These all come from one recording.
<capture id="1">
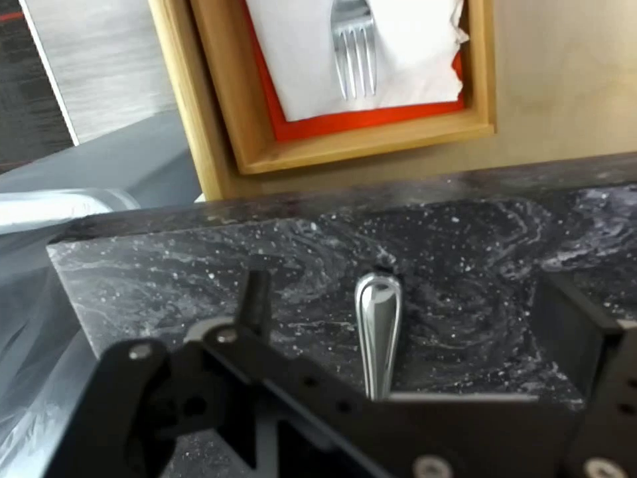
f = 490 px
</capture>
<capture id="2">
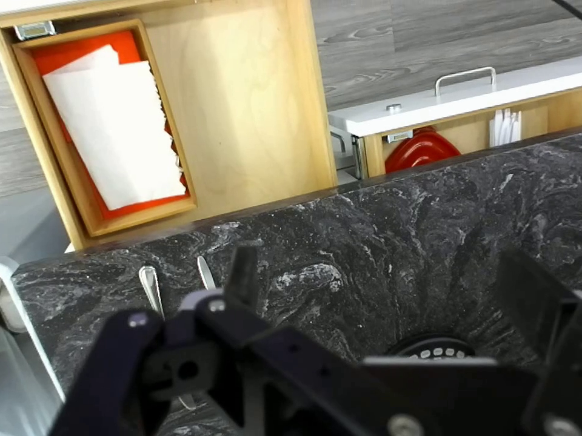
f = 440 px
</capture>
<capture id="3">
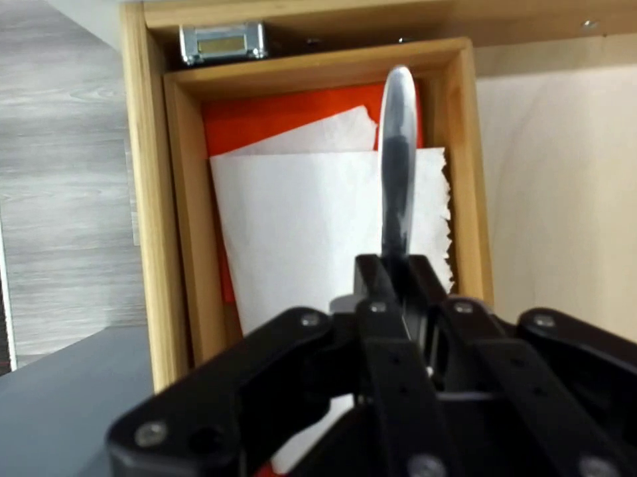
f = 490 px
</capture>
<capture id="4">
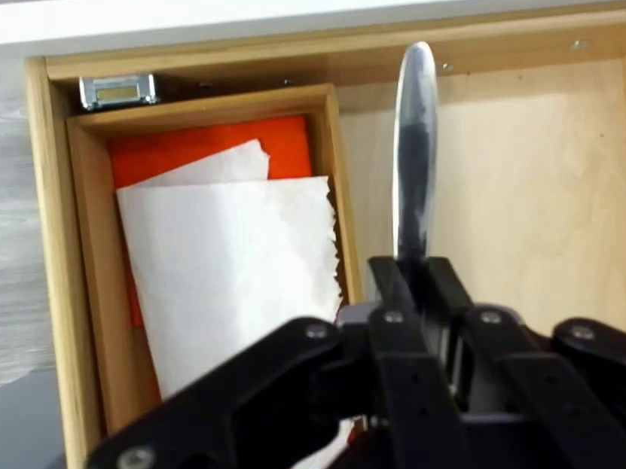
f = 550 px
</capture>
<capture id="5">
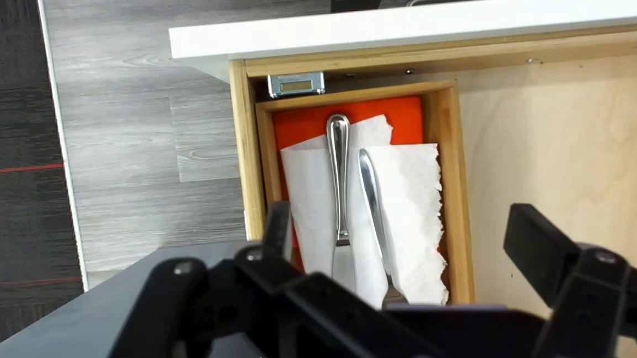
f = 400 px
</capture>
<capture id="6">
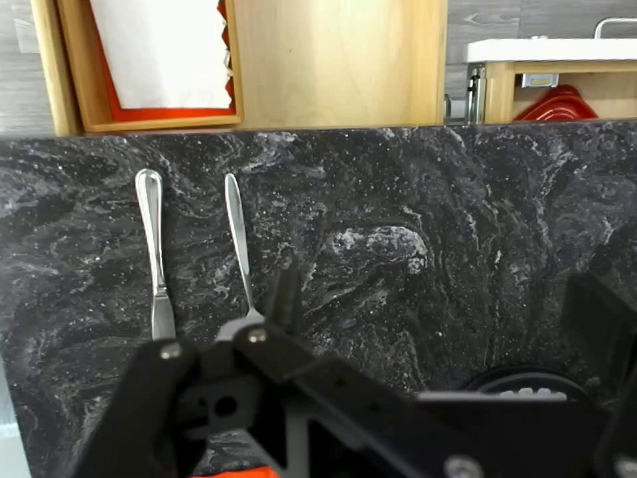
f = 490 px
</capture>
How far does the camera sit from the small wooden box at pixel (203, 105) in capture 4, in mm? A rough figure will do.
Approx. 318 mm.
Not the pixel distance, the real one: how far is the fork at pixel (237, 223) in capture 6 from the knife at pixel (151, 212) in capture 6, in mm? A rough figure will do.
Approx. 73 mm.
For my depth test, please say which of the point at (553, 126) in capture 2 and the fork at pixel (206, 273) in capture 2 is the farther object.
The point at (553, 126) in capture 2.
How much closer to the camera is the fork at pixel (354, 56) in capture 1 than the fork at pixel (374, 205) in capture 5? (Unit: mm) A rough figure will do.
48 mm.
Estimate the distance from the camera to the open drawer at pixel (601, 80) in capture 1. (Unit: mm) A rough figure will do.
Approx. 311 mm.
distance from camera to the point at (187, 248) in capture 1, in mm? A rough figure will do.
Approx. 223 mm.
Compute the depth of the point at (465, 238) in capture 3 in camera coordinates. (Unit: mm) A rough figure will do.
Approx. 266 mm.
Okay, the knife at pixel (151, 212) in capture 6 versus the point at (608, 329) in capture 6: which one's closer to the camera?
The point at (608, 329) in capture 6.
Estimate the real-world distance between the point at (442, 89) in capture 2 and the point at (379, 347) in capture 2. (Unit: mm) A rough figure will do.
Approx. 424 mm.
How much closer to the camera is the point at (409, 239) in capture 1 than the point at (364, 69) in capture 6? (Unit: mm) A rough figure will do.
355 mm.
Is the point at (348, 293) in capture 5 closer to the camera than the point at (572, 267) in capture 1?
Yes.
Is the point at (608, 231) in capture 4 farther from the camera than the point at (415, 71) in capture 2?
No.
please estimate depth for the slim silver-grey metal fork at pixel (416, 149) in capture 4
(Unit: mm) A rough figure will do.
Approx. 161 mm.
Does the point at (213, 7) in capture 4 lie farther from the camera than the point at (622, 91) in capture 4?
No.
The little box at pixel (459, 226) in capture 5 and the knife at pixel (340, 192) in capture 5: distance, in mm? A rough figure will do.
Approx. 103 mm.
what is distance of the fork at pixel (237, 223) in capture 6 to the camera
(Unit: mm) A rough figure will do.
Approx. 437 mm.
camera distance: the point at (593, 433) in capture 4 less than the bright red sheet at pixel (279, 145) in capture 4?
Yes.
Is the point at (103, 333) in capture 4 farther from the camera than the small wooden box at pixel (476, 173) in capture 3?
Yes.
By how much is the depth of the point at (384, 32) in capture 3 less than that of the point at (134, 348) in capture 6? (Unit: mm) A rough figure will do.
208 mm.
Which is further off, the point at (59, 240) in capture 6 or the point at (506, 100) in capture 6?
The point at (506, 100) in capture 6.
